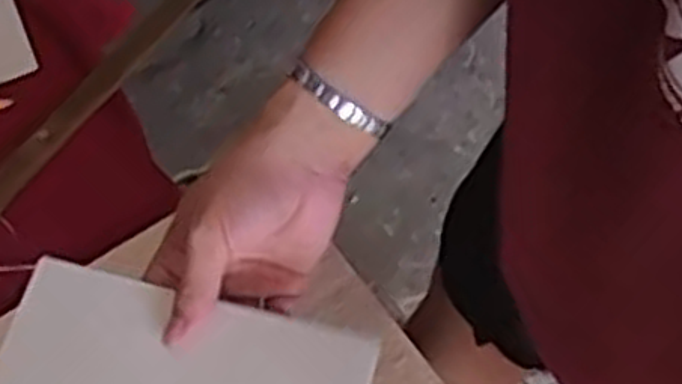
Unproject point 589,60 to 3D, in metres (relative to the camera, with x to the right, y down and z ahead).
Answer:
(0.094, -0.049, 0.398)

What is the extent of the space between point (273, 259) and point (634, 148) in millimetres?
232

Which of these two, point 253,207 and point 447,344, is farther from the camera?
point 447,344

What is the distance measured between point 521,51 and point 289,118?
12.9cm

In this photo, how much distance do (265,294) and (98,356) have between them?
95 millimetres

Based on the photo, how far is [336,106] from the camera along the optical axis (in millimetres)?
524

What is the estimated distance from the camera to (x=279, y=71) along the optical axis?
179.3 cm

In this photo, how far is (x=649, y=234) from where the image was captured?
15.57 inches

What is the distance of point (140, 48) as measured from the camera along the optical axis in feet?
2.680

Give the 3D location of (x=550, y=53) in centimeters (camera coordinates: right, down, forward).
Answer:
(8.4, -5.5, 41.9)

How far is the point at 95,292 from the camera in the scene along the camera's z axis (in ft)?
1.794

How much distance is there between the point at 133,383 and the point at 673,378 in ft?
0.878

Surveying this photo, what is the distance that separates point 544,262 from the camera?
490 millimetres

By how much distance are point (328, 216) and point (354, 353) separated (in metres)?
0.075

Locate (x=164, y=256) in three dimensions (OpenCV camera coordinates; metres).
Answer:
(-0.096, 0.035, 0.557)

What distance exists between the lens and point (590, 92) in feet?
1.331

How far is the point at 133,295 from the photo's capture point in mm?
545

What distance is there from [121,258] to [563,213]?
0.365m

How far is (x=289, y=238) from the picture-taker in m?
0.542

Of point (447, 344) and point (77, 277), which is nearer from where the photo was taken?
point (77, 277)
